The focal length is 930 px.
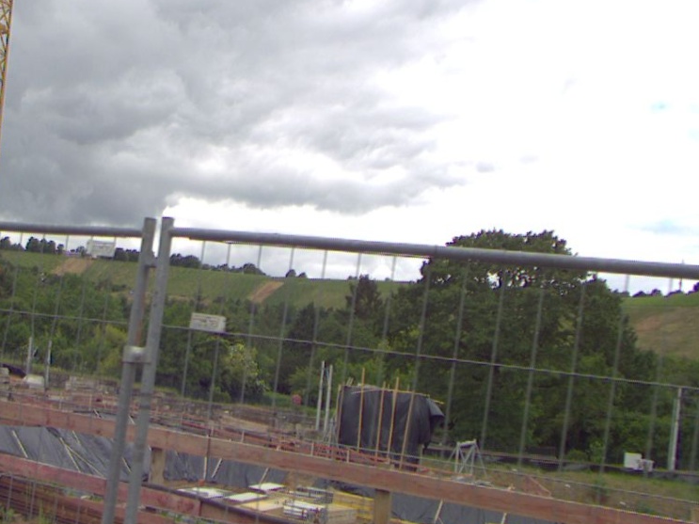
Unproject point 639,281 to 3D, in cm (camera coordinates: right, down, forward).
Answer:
(77, 6, 282)

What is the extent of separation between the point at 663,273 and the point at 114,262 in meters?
1.68

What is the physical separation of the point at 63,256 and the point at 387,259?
1.11m

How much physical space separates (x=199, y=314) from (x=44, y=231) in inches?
26.9

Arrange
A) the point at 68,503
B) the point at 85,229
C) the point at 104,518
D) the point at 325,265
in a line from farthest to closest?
1. the point at 68,503
2. the point at 104,518
3. the point at 85,229
4. the point at 325,265

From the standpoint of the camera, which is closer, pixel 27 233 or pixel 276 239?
pixel 276 239

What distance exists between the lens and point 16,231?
10.8 ft

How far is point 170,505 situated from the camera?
7.36m

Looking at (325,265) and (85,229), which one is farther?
(85,229)

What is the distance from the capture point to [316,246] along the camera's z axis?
9.76 feet

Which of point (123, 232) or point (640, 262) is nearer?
point (640, 262)

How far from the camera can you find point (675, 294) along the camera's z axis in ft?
9.17

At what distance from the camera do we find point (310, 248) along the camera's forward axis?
2965 mm

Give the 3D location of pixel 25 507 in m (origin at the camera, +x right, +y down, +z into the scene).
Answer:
(-2.60, 1.90, 7.08)

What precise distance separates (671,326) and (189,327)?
137 cm

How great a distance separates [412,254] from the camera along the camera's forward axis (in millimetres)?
2913

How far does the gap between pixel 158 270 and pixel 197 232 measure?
176 mm

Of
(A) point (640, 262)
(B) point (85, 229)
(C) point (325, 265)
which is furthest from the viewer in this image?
(B) point (85, 229)

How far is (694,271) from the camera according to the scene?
9.17 ft

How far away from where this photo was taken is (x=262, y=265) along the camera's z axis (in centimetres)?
299

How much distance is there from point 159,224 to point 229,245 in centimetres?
28

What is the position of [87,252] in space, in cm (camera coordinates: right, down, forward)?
(-90, -4, 313)

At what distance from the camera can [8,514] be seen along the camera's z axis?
23.1ft
